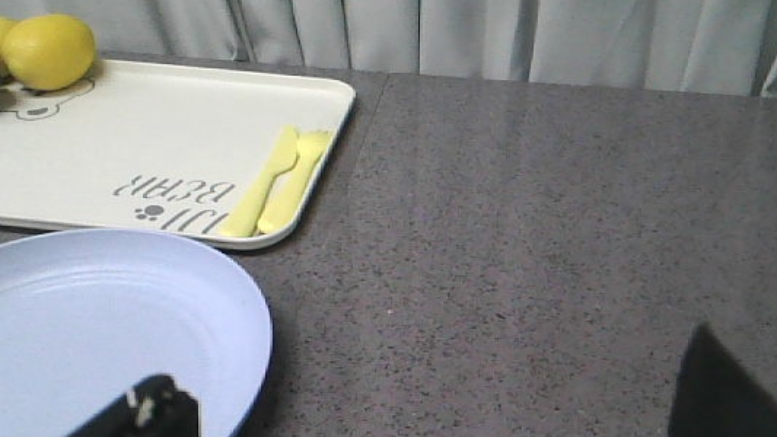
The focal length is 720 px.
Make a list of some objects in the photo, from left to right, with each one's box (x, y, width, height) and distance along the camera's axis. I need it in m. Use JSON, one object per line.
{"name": "yellow lemon", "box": [3, 15, 93, 75], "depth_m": 0.638}
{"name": "yellow plastic knife", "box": [217, 127, 82, 110], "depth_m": 0.499}
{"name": "yellow plastic knife", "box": [258, 131, 74, 104], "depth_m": 0.511}

